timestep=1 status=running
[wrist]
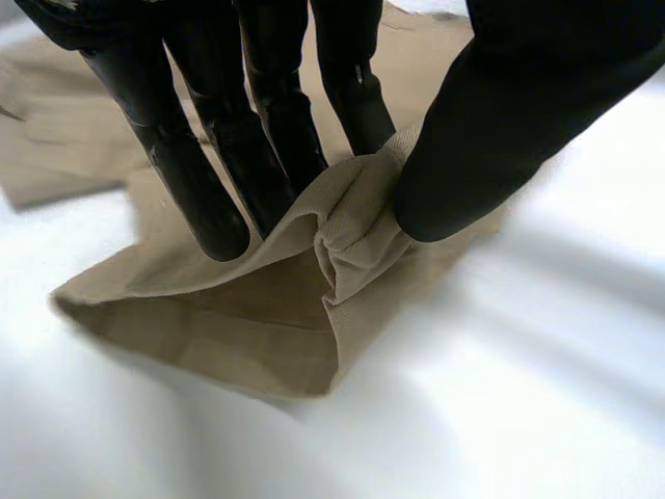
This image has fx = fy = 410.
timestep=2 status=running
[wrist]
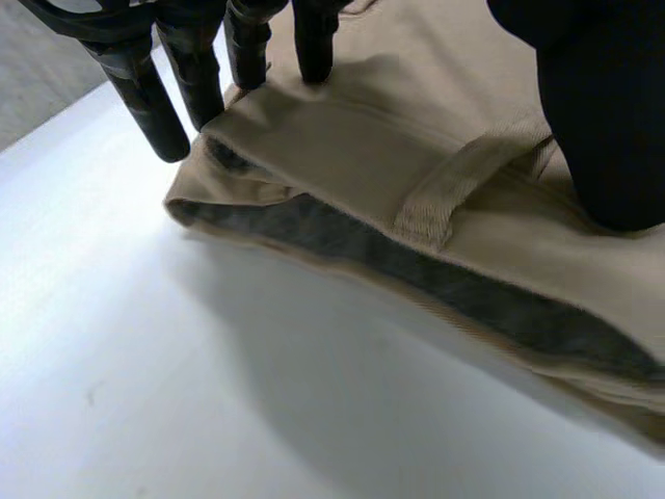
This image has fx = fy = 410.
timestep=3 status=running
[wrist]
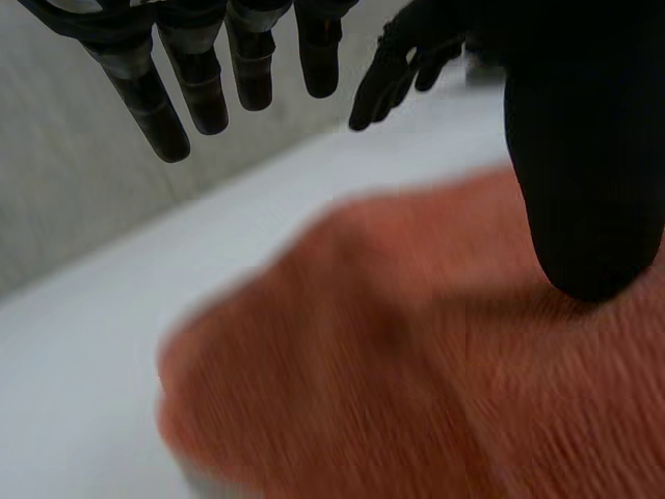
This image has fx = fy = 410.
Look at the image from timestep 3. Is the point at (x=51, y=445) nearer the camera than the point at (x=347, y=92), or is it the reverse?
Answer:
the point at (x=51, y=445)
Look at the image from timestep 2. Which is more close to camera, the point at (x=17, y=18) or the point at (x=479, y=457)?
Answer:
the point at (x=479, y=457)
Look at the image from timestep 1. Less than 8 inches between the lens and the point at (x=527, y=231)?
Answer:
no
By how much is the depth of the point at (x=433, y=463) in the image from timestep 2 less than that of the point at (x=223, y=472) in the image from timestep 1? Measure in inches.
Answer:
1.5 inches
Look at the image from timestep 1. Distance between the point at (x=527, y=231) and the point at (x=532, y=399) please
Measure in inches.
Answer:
4.9 inches
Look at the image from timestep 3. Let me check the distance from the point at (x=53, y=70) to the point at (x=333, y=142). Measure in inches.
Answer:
16.8 inches
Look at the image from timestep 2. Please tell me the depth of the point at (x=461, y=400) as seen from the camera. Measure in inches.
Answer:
8.2 inches
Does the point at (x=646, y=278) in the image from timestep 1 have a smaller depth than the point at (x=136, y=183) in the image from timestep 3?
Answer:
yes
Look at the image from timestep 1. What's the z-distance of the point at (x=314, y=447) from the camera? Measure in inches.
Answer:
9.2 inches
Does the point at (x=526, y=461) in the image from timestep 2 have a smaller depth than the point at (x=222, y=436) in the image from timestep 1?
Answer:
yes
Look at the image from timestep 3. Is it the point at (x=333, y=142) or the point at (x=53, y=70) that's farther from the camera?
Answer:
the point at (x=333, y=142)
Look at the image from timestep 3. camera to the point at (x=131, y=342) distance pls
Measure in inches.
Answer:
12.9 inches
